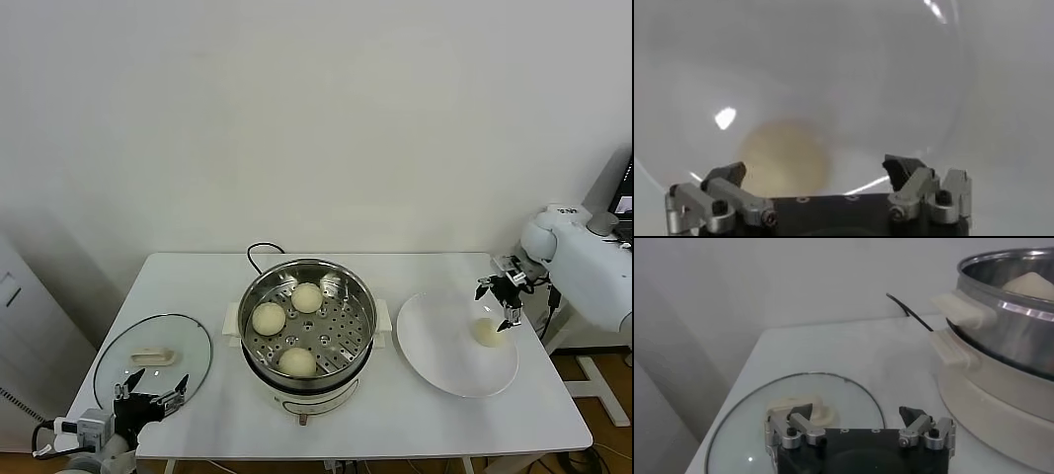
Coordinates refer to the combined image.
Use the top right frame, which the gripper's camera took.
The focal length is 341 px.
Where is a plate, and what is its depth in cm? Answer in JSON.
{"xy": [785, 16], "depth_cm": 30.9}
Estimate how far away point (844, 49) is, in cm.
31.5
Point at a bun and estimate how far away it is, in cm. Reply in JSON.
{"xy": [785, 157], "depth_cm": 30.7}
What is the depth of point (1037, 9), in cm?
33.8
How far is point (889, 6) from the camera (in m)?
0.315
